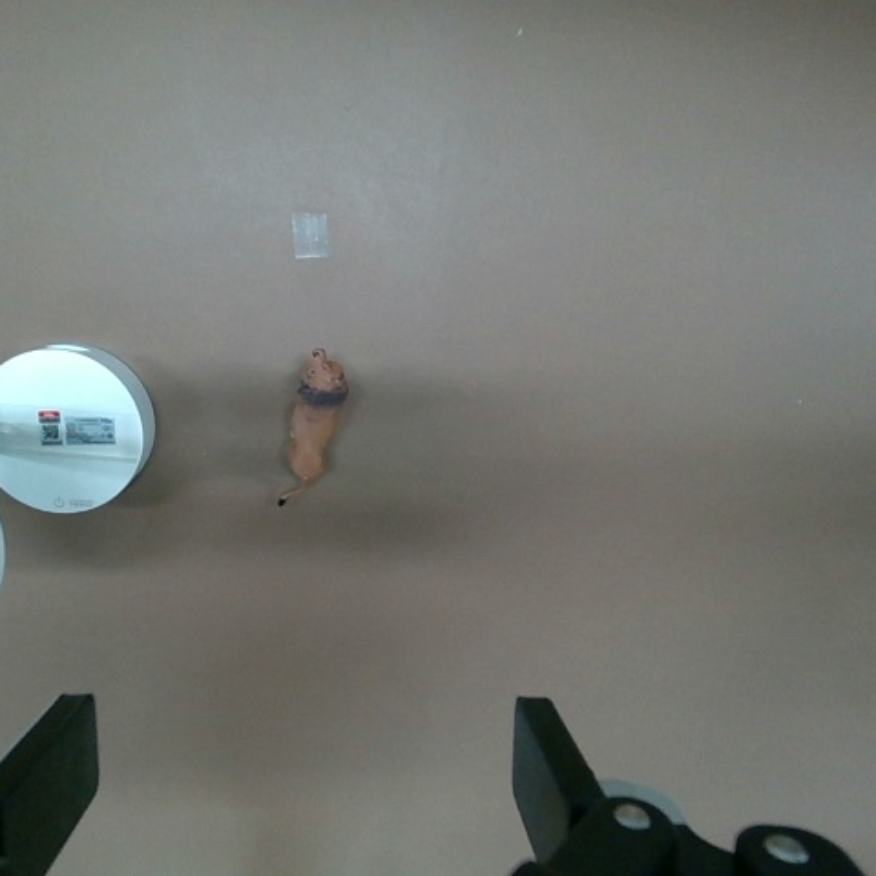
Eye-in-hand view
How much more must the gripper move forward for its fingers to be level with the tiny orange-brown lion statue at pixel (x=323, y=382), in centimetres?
29.4 centimetres
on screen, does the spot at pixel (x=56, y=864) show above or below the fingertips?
below
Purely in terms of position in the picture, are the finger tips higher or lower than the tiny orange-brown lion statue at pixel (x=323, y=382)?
lower
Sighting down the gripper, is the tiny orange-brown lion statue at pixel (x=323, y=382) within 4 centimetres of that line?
nope
